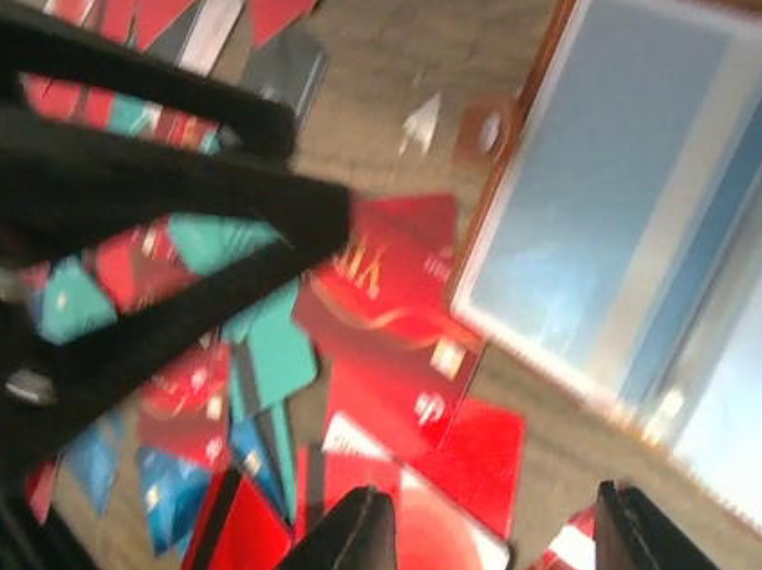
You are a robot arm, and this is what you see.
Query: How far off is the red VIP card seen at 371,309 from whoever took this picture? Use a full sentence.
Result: From where the picture was taken, the red VIP card seen at 371,309 is about 9.4 inches away.
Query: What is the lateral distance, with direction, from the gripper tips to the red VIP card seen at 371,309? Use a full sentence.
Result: Taken left-right from the claw, the red VIP card seen at 371,309 is located 1.6 inches left.
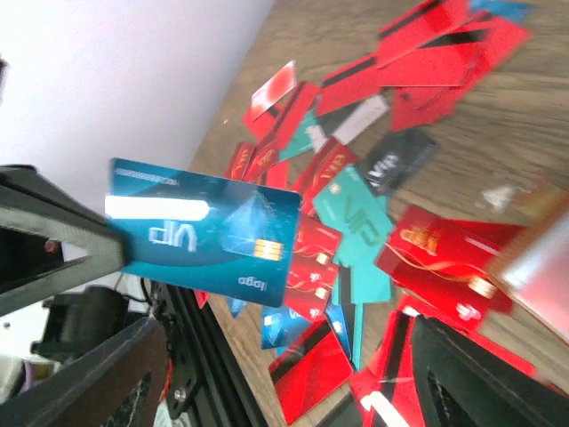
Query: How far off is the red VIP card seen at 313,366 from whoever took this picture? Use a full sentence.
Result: From where the picture was taken, the red VIP card seen at 313,366 is about 11.2 inches away.
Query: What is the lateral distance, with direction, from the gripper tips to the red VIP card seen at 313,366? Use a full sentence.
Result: Taken left-right from the claw, the red VIP card seen at 313,366 is located 0.9 inches right.
